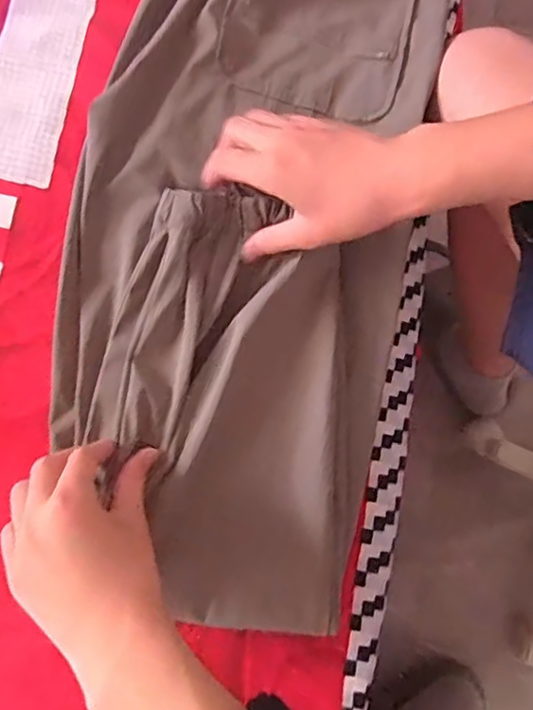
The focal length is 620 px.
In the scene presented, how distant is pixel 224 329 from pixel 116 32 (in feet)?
0.89

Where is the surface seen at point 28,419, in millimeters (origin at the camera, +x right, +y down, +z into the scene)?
(-175, 45, 479)

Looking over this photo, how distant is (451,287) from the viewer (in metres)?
0.81

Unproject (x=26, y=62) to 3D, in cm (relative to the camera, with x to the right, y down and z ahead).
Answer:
(-19.9, -24.4, 49.9)

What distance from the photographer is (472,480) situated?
905 millimetres

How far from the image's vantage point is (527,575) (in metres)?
0.90

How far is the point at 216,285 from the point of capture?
1.501 feet

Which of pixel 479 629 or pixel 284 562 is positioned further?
pixel 479 629

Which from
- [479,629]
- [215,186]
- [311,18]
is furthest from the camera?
[479,629]

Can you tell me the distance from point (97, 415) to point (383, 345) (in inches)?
9.08

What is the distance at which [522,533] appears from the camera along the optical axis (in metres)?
0.90

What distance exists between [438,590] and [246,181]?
27.86 inches

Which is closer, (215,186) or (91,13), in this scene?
(215,186)

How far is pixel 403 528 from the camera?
0.91 meters

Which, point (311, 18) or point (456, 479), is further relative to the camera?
point (456, 479)

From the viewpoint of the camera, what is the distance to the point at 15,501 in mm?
419

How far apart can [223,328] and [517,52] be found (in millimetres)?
313

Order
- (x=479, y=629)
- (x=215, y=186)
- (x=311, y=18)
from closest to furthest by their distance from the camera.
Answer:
(x=215, y=186) < (x=311, y=18) < (x=479, y=629)

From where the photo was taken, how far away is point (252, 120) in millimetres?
426

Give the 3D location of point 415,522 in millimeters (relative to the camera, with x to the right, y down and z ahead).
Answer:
(211, 230, 908)

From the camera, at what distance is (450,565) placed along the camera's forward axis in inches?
35.61

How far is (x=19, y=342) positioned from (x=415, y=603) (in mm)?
674

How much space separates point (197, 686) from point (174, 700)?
1.2cm
